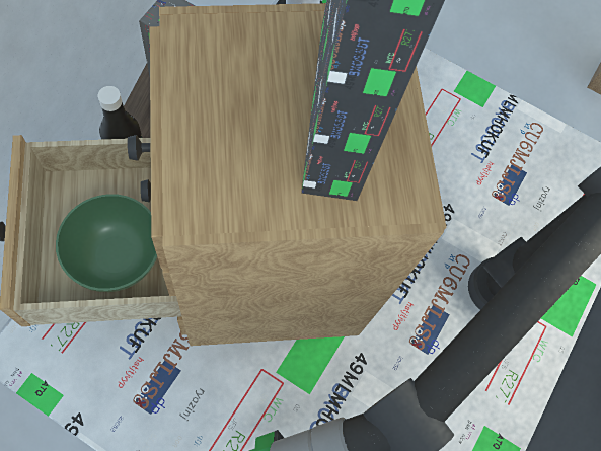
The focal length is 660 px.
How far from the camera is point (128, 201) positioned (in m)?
0.897

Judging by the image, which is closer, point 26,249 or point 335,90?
point 335,90

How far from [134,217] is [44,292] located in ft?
0.526

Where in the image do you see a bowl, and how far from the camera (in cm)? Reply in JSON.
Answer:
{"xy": [106, 243], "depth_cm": 92.0}

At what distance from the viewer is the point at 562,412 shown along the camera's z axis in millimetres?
949

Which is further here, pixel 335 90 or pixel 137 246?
pixel 137 246

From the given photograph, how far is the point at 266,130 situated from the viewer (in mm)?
651

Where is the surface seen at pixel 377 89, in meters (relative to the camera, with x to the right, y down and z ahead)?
(0.053, -0.095, 0.461)

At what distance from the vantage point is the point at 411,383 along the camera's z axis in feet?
2.484

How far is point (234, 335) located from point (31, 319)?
0.284m

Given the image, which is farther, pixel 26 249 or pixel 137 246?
pixel 137 246

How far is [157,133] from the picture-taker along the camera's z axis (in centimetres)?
65.1

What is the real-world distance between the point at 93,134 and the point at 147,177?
78.1 centimetres

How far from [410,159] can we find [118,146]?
44.6 cm

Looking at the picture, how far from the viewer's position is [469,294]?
1075 mm

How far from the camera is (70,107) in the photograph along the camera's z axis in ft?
4.921

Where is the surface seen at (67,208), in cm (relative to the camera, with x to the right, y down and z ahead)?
(-33.9, -2.5, 93.8)

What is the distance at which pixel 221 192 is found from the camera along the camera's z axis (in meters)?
0.621
